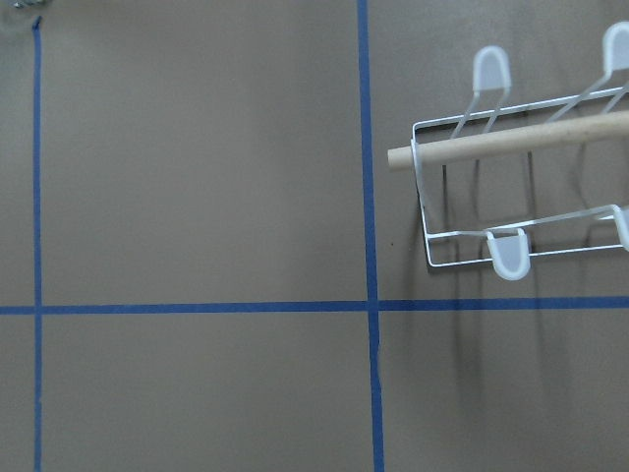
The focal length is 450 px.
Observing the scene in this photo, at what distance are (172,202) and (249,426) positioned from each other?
9.66 inches

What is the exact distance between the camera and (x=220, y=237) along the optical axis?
18.62 inches

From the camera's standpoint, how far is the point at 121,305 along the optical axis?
1.642ft

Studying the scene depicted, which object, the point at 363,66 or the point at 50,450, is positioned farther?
the point at 50,450

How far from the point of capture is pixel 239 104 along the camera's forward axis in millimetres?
475

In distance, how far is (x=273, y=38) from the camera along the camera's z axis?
0.469 m

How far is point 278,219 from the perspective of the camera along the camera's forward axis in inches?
17.98

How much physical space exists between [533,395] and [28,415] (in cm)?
54.3

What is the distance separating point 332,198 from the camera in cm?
44.3

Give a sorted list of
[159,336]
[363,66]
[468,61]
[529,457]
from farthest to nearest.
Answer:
[159,336] > [363,66] > [468,61] > [529,457]

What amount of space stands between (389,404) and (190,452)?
0.215 m

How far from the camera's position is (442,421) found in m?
0.404

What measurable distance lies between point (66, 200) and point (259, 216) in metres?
0.243

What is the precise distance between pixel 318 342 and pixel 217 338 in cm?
10.8

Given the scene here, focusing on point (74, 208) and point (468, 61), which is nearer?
point (468, 61)

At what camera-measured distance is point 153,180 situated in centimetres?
49.8

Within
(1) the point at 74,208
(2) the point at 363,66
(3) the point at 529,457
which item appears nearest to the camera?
(3) the point at 529,457

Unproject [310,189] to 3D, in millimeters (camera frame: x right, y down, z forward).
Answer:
(-6, -45, 449)

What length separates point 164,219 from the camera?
0.492 metres

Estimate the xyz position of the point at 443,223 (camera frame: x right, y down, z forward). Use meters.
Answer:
(0.116, -0.010, 0.411)

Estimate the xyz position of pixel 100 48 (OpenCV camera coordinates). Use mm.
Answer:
(-249, -216, 526)

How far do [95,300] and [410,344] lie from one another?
347 millimetres

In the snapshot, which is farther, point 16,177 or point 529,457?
point 16,177
